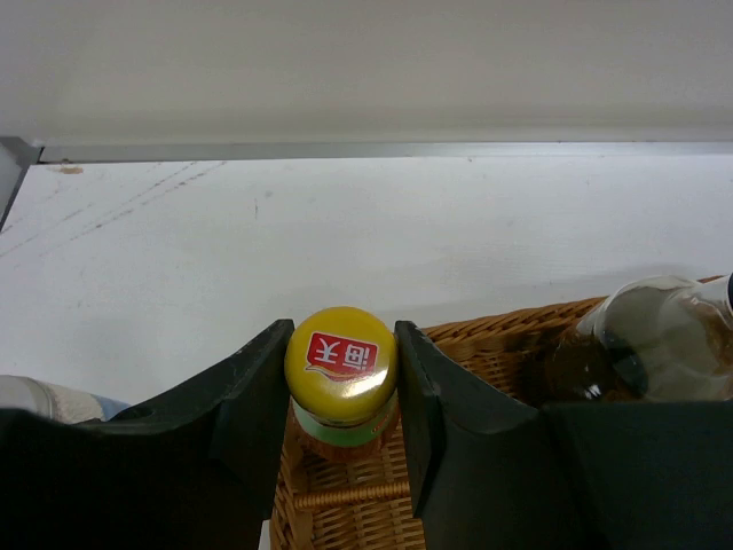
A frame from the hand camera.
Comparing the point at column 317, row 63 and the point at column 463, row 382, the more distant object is the point at column 317, row 63.
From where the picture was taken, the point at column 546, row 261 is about 41cm away.
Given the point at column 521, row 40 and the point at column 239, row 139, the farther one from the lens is the point at column 239, row 139.
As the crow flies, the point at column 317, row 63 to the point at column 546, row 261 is 28cm.
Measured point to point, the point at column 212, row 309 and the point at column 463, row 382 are 37cm apart.
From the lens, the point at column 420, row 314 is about 40cm away.
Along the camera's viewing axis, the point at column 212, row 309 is 43cm out.
